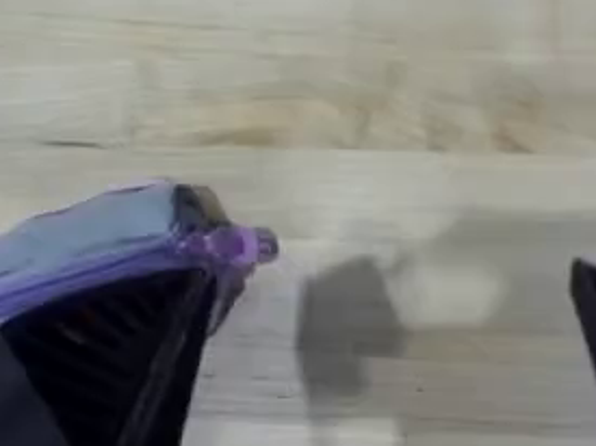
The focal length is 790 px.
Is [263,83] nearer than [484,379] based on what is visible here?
No

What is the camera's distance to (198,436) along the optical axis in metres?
0.395

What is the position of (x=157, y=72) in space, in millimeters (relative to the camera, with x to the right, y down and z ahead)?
(-71, -77, 417)

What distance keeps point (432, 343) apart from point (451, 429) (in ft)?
0.139

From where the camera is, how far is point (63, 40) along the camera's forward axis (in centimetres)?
42.6

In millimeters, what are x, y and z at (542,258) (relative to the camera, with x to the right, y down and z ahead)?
(120, 18, 377)

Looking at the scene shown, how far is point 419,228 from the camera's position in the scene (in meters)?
0.388

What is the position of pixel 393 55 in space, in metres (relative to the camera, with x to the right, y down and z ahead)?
(0.049, -0.085, 0.398)

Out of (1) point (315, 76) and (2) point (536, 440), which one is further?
(1) point (315, 76)

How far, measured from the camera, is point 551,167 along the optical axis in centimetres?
38.1

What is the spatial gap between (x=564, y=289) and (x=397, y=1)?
0.167 meters

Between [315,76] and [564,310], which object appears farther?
[315,76]

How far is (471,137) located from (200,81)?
0.141m

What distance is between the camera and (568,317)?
37.3 cm

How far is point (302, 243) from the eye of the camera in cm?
39.7

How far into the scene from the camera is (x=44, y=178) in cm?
42.0

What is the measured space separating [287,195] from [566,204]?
0.138 metres

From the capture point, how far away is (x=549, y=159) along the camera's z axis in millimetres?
381

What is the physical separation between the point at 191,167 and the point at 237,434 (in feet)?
0.440

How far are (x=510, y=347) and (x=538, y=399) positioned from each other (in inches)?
1.10

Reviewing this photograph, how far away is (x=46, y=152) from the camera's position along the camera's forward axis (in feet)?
1.383
